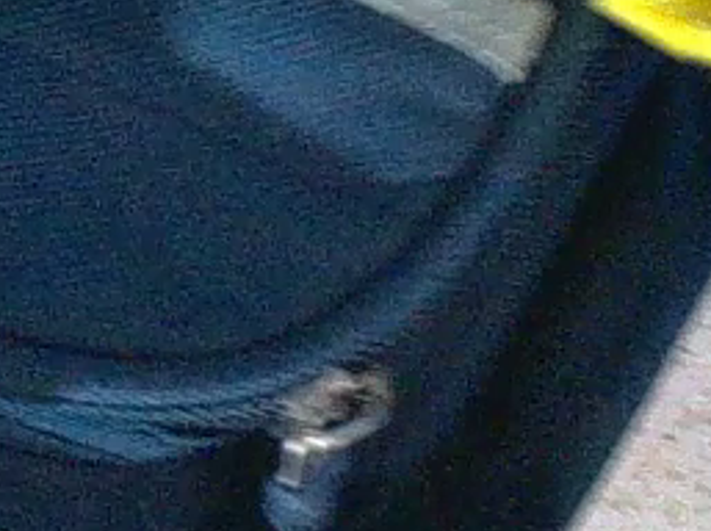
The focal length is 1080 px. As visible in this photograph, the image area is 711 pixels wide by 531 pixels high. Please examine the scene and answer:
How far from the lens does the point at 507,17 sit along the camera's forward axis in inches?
4.77

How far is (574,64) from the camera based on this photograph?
12.8 centimetres

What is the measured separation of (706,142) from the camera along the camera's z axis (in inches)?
6.43

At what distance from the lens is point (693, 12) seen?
111 millimetres

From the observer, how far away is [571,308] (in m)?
0.155
